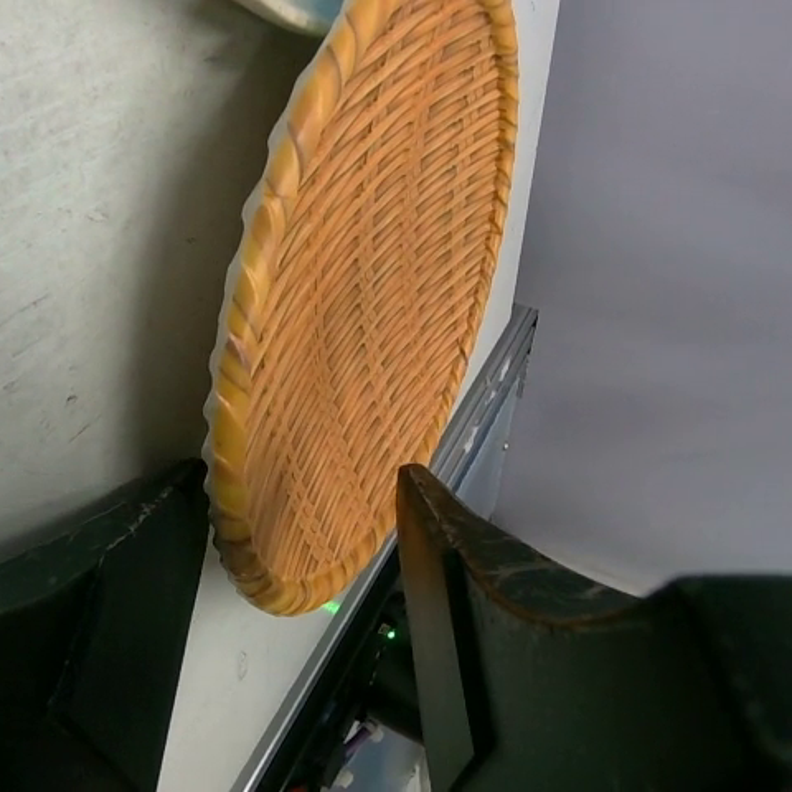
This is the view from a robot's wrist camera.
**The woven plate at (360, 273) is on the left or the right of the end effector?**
right

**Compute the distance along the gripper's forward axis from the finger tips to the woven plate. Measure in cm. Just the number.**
6.3

